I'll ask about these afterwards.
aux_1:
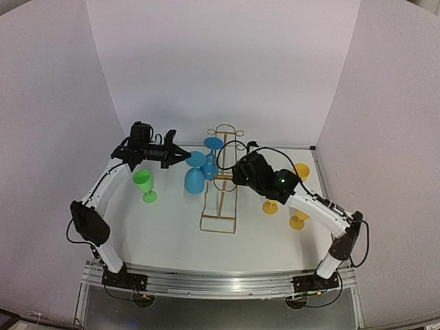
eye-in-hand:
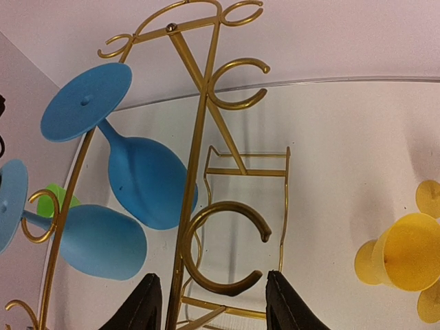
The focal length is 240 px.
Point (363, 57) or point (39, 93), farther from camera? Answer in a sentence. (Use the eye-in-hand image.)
Point (39, 93) lies farther out.
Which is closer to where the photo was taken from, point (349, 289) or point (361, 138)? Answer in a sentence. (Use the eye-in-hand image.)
That's point (349, 289).
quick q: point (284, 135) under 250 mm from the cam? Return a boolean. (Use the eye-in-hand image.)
false
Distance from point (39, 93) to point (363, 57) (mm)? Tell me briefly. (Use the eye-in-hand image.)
Approximately 885 mm.
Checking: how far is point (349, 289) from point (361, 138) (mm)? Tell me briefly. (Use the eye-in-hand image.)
Somewhere around 280 mm.
